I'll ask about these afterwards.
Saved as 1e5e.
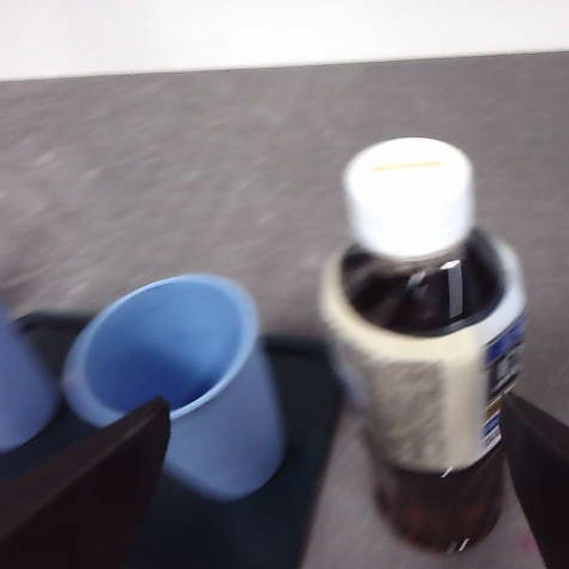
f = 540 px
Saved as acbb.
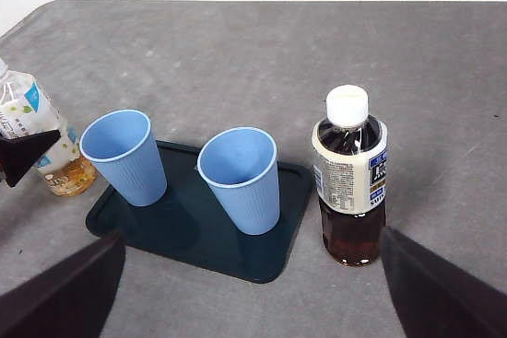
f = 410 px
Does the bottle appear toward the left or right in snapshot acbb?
left
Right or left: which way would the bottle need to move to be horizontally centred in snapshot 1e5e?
left
